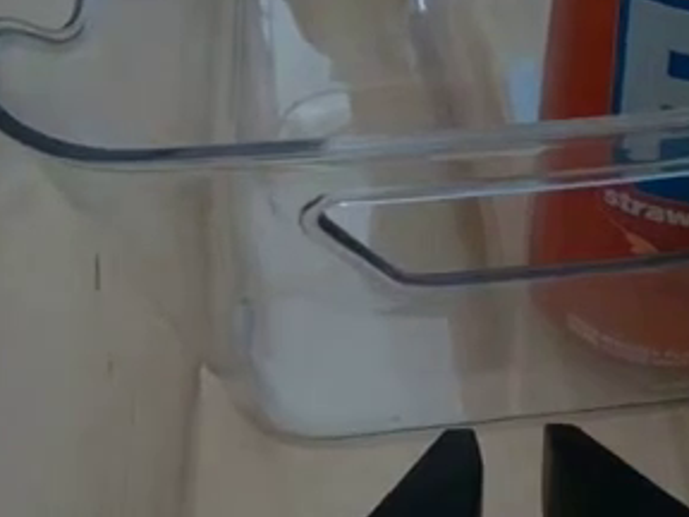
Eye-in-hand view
depth reading for the point at [211, 99] - 27 cm
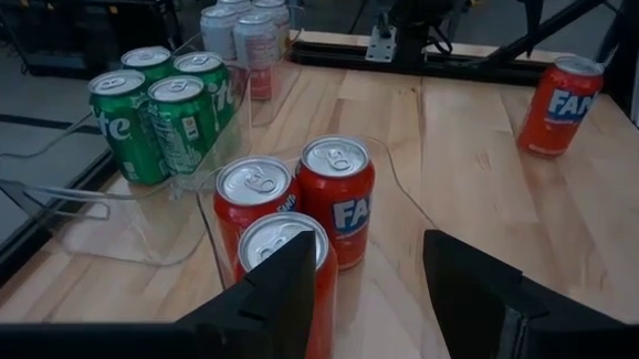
depth reading for the point at [449, 151] - 50 cm
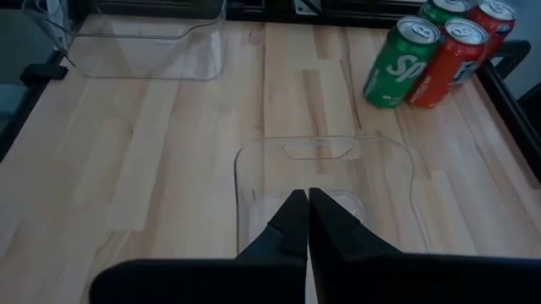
depth reading for the point at [496, 201] - 36 cm
